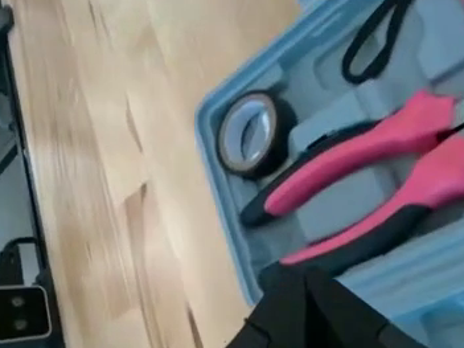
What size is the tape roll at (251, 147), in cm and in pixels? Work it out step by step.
Actual span ≈ 4.2 cm
Edge pixels: (242, 177), (270, 94)
Span in the image = √((270 − 242)² + (177 − 94)²) = 88 px
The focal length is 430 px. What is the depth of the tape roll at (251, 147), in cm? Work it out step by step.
Distance from the camera = focal length × actual span / span in the image = 430 × 4.2 / 88 = 20.5 cm
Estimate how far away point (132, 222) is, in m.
0.296
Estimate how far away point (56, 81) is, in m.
0.380
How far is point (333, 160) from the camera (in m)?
0.182
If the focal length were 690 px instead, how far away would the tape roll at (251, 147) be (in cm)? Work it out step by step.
Distance from the camera = focal length × actual span / span in the image = 690 × 4.2 / 88 = 32.9 cm
